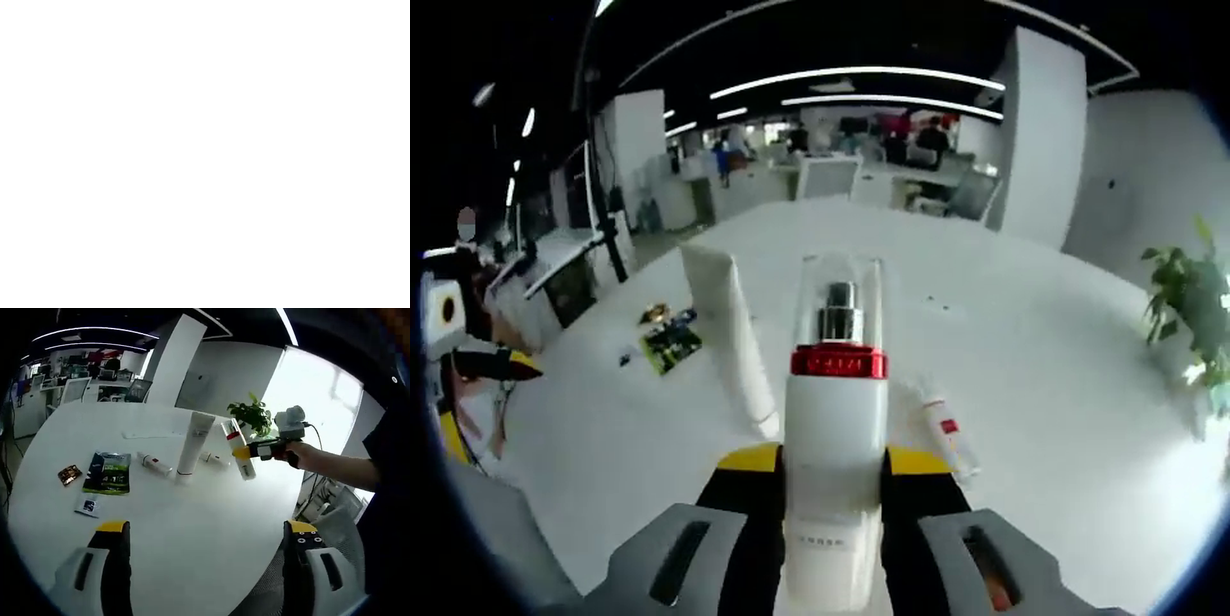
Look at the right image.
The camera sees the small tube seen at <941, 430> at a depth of 22.1 centimetres.
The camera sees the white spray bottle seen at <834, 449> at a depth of 8.8 centimetres.
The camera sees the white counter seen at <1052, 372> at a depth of 29.7 centimetres.
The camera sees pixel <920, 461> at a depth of 8.7 centimetres.
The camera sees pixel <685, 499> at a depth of 18.1 centimetres.
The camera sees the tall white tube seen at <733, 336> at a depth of 16.4 centimetres.
